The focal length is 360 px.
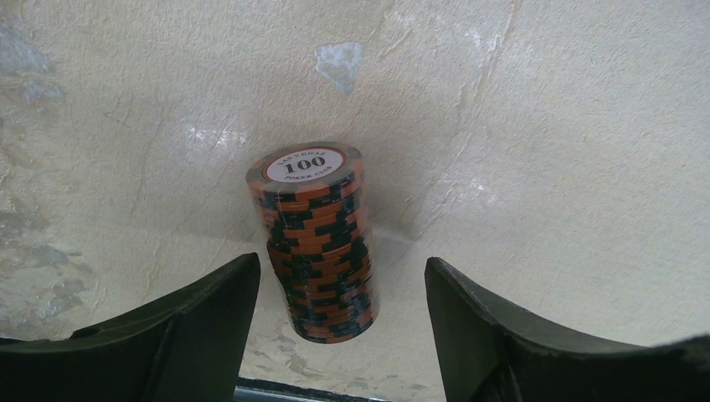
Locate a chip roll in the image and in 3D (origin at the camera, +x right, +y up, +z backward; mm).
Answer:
(318, 239), at (-13, -12, -115)

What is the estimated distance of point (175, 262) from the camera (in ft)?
0.54

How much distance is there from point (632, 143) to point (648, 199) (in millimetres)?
31

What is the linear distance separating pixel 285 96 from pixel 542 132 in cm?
10.0

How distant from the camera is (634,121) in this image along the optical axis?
0.461ft

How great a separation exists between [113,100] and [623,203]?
212 mm

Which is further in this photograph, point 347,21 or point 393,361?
point 393,361

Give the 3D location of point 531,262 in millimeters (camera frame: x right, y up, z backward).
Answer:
(83, -29, -173)

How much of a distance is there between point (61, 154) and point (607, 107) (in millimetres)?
212

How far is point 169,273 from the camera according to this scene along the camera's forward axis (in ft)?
0.55

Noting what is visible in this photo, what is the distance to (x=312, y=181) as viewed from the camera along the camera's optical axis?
0.11 meters

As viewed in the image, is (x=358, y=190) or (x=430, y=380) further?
(x=430, y=380)

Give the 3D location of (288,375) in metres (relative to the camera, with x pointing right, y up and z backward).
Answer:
(-0.041, -0.100, -0.208)

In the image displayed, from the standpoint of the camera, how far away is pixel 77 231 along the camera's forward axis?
156 mm

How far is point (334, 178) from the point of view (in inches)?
4.35

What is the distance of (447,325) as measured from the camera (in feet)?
0.36

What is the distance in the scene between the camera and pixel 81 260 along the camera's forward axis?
6.43 inches

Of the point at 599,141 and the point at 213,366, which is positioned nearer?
the point at 213,366
